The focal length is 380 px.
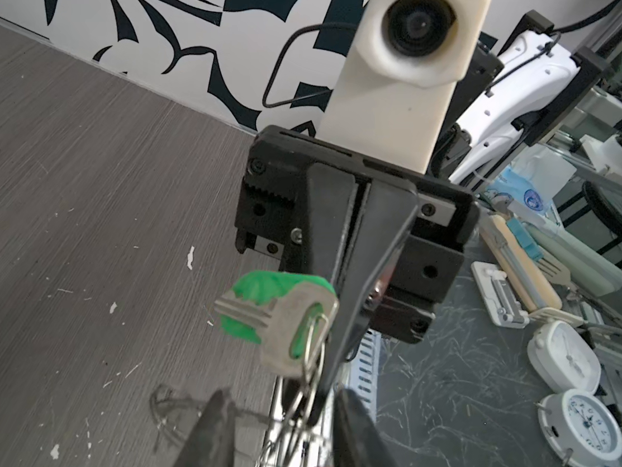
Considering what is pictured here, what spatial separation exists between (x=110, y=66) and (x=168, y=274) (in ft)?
1.592

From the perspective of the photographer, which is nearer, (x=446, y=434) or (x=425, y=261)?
(x=425, y=261)

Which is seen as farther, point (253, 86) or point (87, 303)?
point (253, 86)

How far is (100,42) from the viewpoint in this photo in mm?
668

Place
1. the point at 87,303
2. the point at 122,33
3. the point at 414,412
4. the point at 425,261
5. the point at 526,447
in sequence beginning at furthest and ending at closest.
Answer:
the point at 122,33
the point at 526,447
the point at 414,412
the point at 87,303
the point at 425,261

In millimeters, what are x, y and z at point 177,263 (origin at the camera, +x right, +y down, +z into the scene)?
(-179, 35, 492)

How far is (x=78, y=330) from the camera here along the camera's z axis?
0.404 meters

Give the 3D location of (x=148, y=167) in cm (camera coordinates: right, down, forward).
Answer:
(-25.4, -9.8, 55.7)

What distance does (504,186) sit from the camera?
2.621 feet

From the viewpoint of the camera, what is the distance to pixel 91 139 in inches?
21.47

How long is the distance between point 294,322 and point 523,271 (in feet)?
2.179

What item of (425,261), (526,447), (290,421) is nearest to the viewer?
(290,421)

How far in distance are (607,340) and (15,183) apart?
942 millimetres

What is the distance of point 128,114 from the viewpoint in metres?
0.602

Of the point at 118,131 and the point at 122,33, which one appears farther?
the point at 122,33

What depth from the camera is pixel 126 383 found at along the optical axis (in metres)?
0.397

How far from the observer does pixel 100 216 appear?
48.5 cm

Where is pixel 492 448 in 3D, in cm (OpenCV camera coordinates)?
(22.7, 25.2, 52.2)

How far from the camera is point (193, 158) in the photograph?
60.3 cm

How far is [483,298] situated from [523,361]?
0.099 m

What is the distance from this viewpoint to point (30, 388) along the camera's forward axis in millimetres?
361

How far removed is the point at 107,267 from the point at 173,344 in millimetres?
124

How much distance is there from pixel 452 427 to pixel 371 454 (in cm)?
50.9
